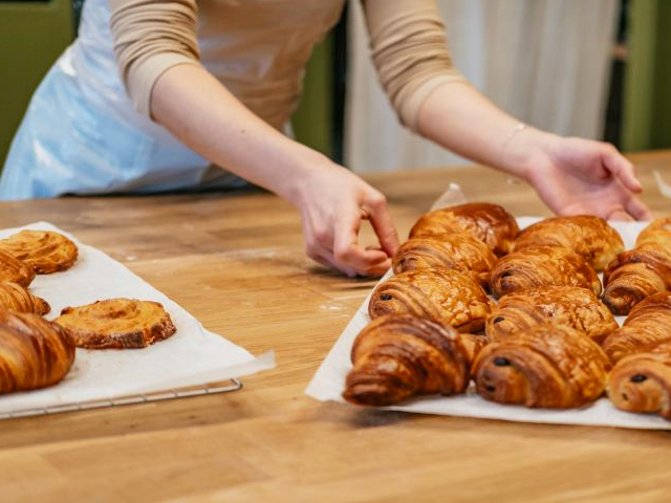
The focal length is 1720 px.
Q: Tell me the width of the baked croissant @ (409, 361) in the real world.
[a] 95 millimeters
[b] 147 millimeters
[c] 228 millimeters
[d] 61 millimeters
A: [d]
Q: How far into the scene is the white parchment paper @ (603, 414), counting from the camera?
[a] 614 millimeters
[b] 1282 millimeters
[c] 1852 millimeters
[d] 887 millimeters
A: [b]
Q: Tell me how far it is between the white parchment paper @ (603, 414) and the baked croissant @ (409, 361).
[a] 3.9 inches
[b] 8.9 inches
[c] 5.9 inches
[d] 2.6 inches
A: [c]
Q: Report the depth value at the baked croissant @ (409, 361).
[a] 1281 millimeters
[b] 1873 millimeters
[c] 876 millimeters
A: [a]
